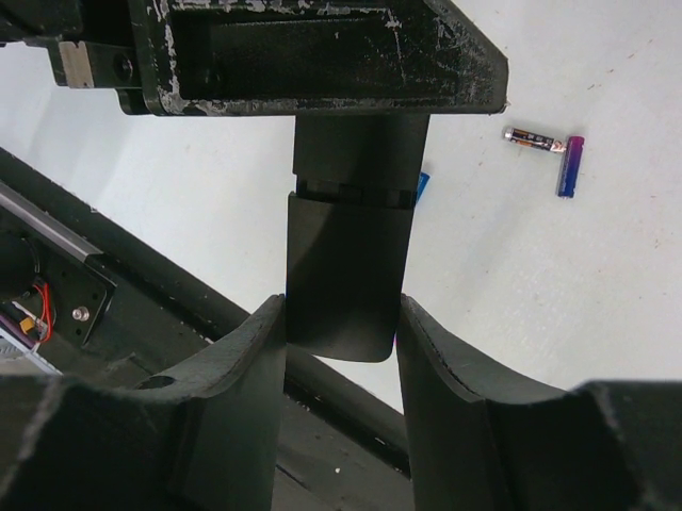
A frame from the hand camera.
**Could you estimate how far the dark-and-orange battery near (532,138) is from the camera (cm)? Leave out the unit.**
29.6

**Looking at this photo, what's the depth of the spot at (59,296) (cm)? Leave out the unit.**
39.2

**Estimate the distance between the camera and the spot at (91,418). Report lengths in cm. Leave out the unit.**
4.1

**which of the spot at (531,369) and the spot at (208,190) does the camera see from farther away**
spot at (208,190)

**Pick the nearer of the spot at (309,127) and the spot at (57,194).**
spot at (309,127)

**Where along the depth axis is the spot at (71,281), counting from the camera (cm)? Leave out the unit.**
38.6

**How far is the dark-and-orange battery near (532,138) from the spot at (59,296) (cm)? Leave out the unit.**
43.4

